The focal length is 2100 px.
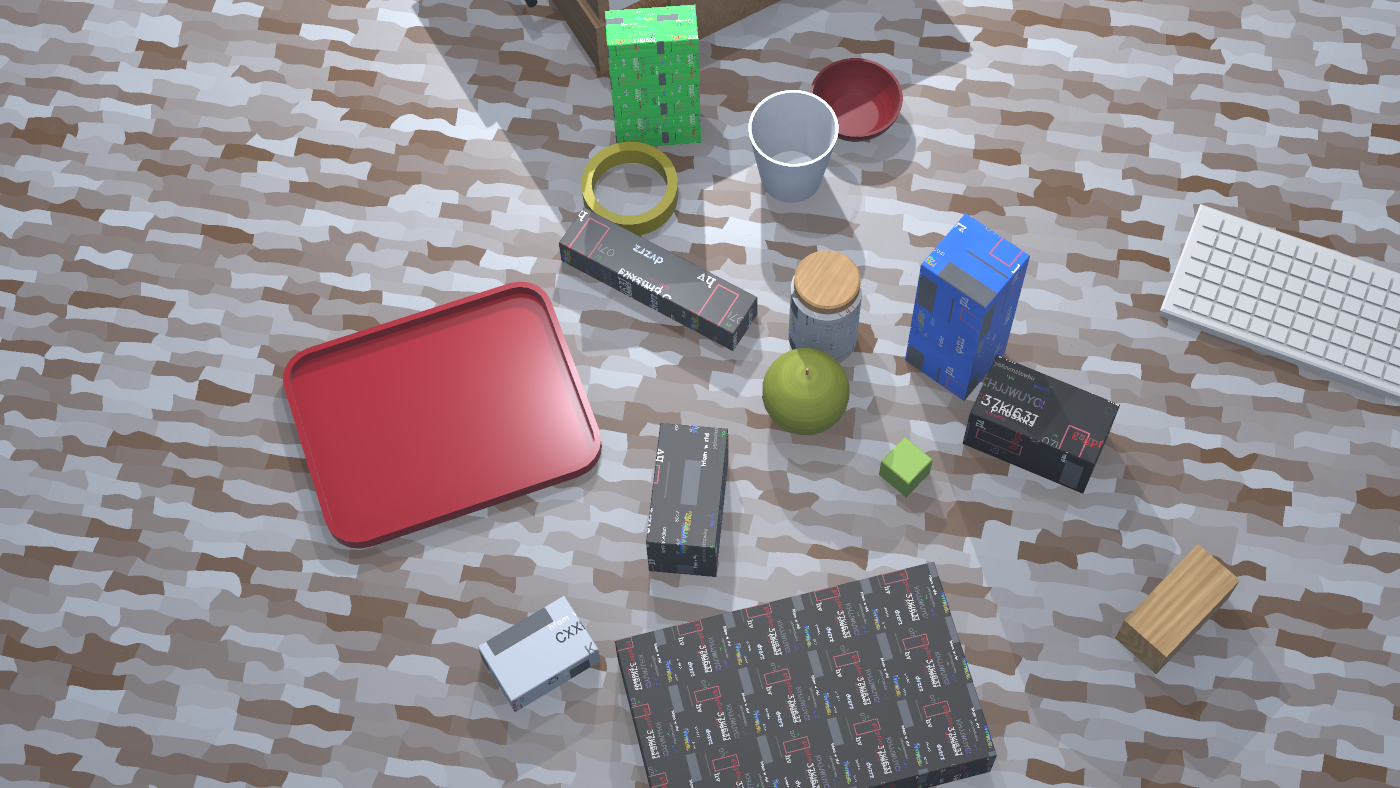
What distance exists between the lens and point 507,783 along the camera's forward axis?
186.4 centimetres

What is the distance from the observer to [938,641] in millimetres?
1857

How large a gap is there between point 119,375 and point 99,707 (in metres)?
0.335

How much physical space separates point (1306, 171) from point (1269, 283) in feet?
0.491

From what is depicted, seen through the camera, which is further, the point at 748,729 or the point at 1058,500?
the point at 1058,500

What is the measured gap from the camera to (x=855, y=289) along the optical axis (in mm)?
1931

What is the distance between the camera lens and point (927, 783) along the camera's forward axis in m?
1.840

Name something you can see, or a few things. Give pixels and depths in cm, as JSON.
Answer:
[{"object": "jar", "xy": [825, 304], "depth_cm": 192.5}]

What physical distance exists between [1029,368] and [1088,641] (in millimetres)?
257

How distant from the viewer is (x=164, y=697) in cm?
190.3

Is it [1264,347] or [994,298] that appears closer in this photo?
[994,298]

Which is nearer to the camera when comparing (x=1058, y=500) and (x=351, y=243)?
(x=1058, y=500)

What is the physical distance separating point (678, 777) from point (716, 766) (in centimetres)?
3.4

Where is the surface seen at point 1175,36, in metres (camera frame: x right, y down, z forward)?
(0.497, -0.374, 2.194)

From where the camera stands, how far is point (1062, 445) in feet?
6.295

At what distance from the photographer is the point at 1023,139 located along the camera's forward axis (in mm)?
2142

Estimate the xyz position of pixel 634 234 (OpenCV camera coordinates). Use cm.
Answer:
(-6.4, -15.7, 205.8)

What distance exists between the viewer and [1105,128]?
84.51 inches
